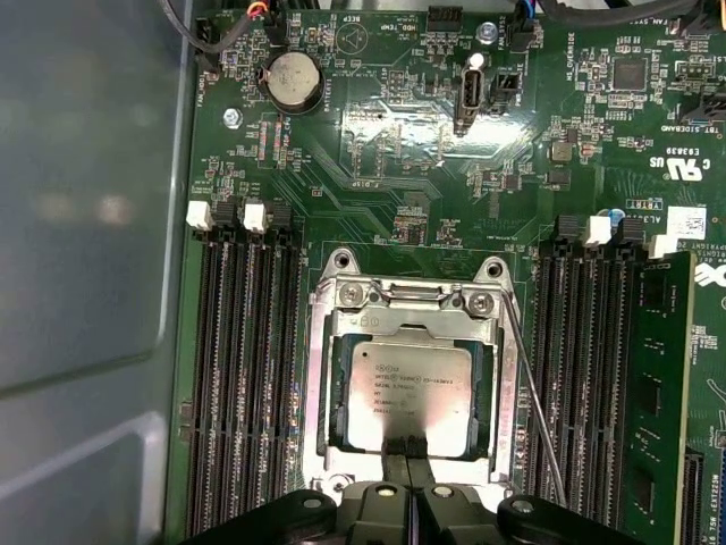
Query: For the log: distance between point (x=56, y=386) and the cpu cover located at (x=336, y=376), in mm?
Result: 86 millimetres
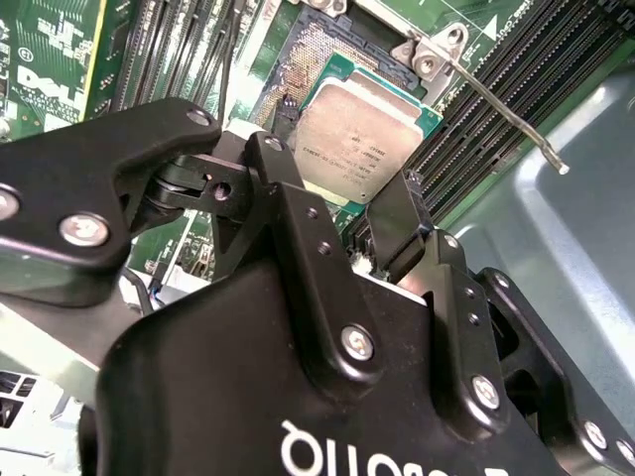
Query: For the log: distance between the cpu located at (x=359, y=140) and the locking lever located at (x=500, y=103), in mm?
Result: 49 millimetres
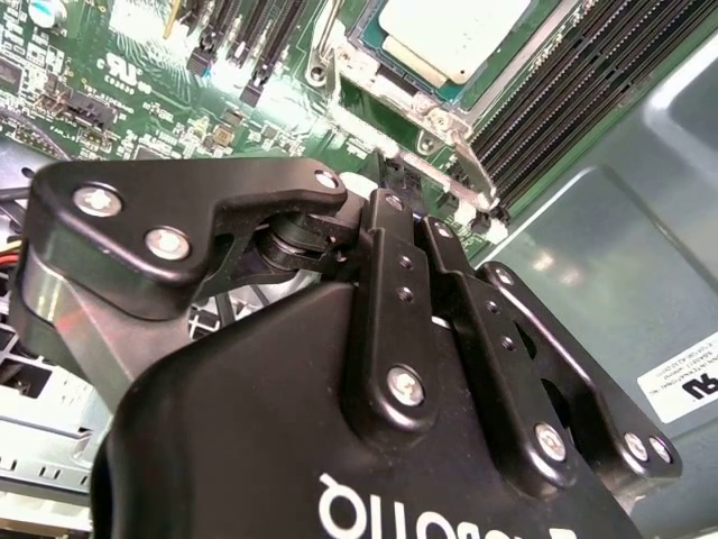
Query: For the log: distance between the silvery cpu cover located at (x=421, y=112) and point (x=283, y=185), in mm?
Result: 97 millimetres
